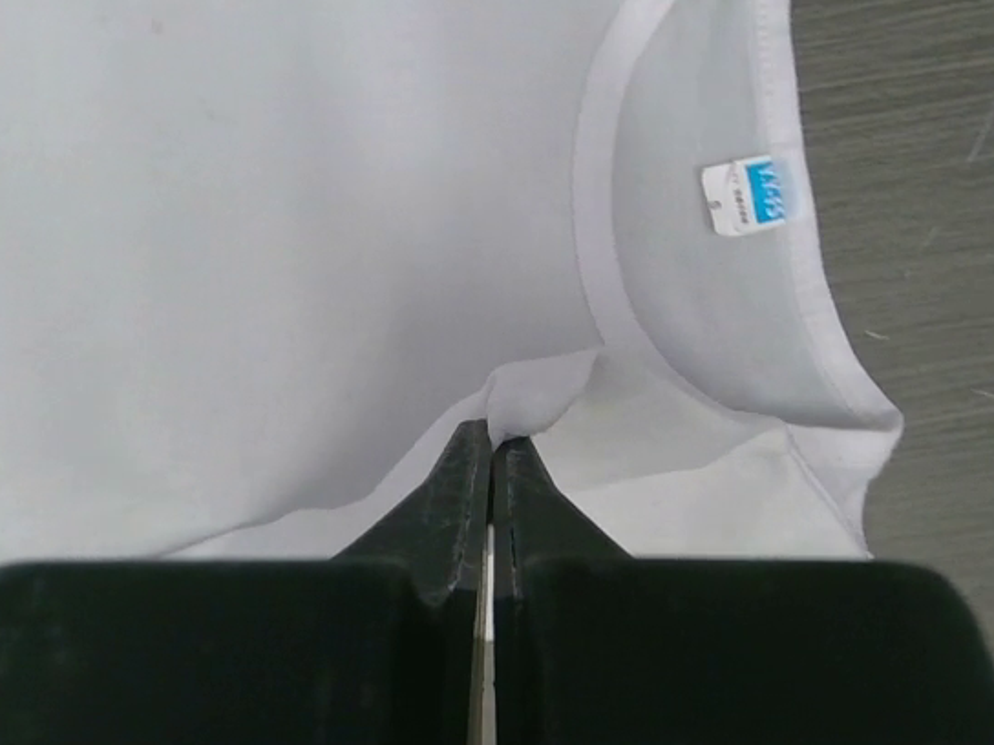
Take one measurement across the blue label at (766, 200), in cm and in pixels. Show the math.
Actual size ≈ 2.1 cm
Edges: (760, 163), (771, 222)
Size in the image = √((771 - 760)² + (222 - 163)²) = 60 px
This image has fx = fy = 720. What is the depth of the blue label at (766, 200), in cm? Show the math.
Depth = focal length · actual size / size in the image = 720 · 2.1 / 60 = 25.2 cm
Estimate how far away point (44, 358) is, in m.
0.253
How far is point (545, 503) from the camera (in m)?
0.099
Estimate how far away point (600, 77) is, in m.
0.244
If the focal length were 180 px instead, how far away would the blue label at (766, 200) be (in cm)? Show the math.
Depth = focal length · actual size / size in the image = 180 · 2.1 / 60 = 6.3 cm
